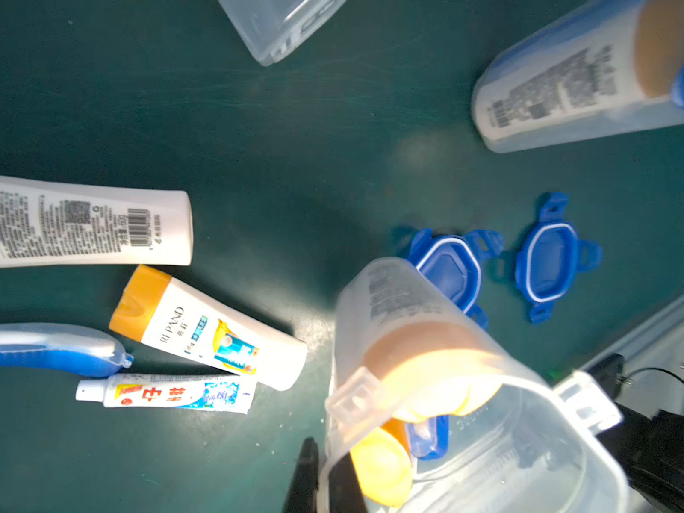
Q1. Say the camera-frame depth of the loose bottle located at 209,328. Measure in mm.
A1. About 168 mm

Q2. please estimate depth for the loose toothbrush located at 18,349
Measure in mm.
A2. About 137 mm

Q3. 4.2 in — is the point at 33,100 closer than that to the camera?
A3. Nope

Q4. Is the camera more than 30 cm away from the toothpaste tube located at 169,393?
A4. Nope

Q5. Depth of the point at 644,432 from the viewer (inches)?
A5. About 12.8 in

